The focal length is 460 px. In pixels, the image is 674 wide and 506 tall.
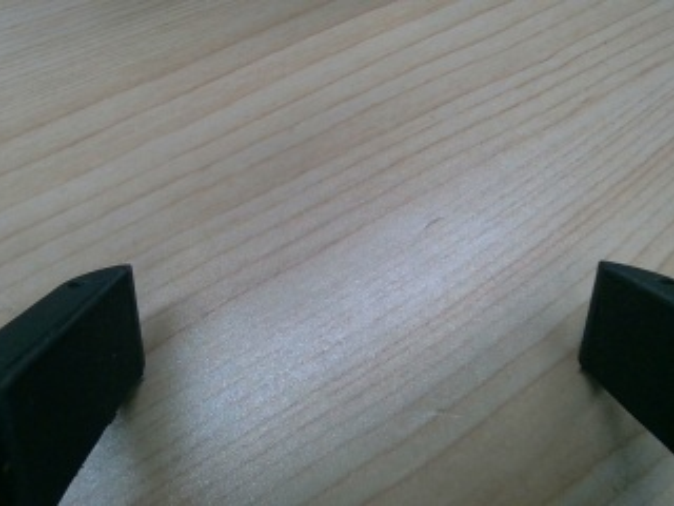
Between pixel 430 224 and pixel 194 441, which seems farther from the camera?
pixel 430 224

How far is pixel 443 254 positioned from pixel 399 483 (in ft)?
0.157

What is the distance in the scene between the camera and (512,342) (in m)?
0.095

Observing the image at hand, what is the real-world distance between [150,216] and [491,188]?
81 millimetres

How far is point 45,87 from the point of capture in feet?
0.400

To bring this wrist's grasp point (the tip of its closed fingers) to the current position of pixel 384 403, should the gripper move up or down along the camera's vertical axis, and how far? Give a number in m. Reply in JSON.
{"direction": "down", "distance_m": 0.021}

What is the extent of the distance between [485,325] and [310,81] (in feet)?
0.259

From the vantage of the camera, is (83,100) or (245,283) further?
(83,100)

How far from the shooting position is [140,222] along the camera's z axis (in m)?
0.104

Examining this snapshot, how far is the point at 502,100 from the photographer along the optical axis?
125mm

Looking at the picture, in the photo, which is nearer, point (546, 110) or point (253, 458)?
point (253, 458)

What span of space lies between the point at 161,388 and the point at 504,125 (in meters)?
0.104

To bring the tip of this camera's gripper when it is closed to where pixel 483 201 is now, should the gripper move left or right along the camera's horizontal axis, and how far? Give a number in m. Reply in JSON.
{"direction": "right", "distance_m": 0.031}

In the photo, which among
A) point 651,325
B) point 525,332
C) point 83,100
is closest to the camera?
point 651,325

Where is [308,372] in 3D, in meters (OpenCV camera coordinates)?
(-0.006, 0.024, 0.091)

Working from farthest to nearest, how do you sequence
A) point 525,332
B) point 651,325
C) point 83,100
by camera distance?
1. point 83,100
2. point 525,332
3. point 651,325

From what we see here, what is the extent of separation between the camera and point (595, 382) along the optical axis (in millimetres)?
91

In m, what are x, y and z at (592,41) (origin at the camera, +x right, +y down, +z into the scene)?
(0.075, -0.062, 0.137)

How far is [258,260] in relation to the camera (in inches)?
3.98

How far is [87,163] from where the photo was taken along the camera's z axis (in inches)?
4.37

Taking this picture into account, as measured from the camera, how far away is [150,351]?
9.1cm

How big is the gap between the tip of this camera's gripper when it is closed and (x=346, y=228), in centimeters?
1.6

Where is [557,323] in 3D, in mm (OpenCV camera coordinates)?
(46, 15, 97)

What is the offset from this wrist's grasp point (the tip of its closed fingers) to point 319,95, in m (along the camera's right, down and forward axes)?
(-0.008, -0.050, 0.010)

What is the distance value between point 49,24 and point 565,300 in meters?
0.161

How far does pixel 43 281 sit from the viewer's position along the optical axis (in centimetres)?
9.7

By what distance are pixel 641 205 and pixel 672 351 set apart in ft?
0.176
